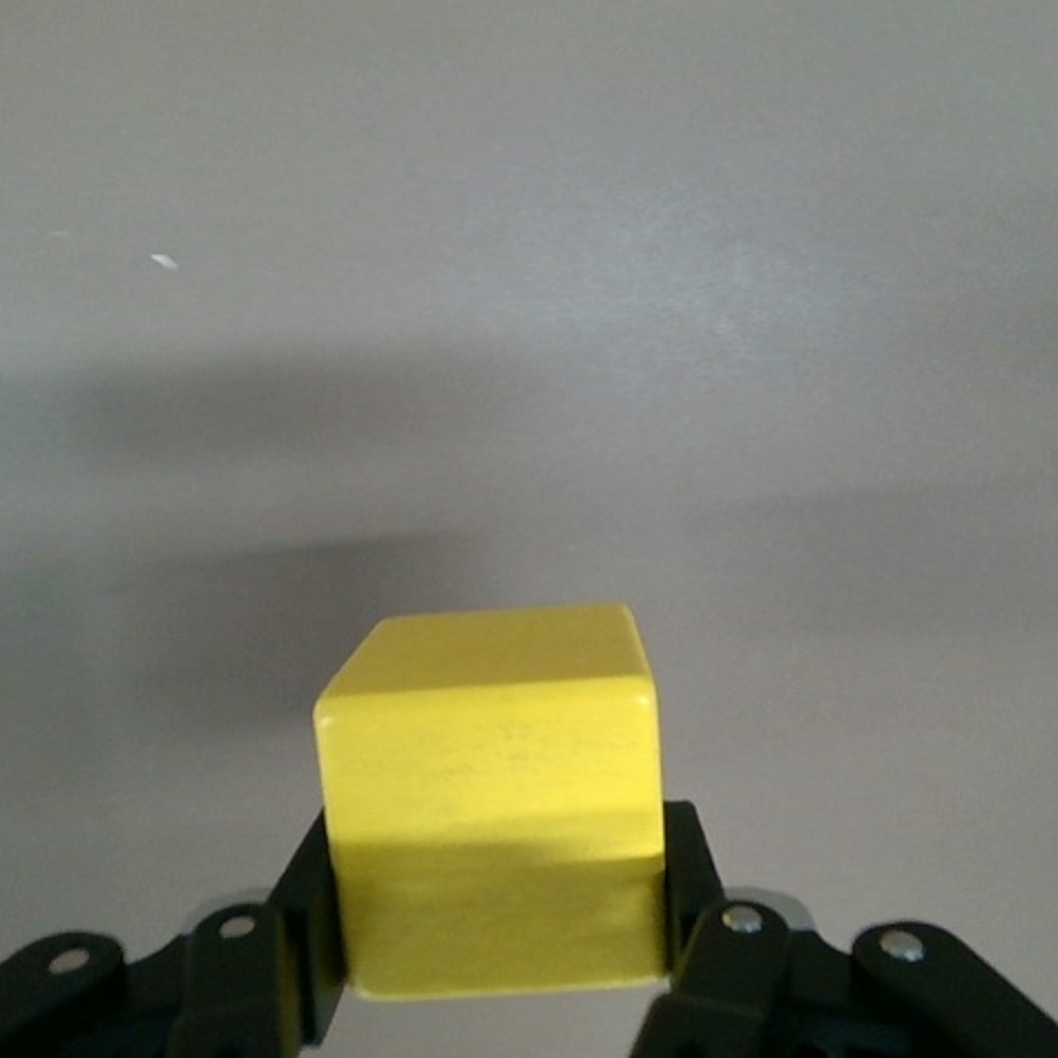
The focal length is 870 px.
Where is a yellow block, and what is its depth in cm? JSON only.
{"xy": [489, 755], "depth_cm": 12.5}
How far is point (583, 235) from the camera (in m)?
0.283
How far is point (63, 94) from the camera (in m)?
0.259
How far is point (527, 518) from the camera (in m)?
0.300
